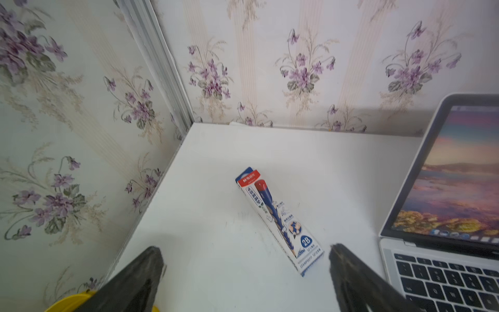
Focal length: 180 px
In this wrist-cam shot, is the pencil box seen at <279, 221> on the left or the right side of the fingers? right
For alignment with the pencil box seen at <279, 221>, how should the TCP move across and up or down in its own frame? right 5.6 cm, down 14.3 cm
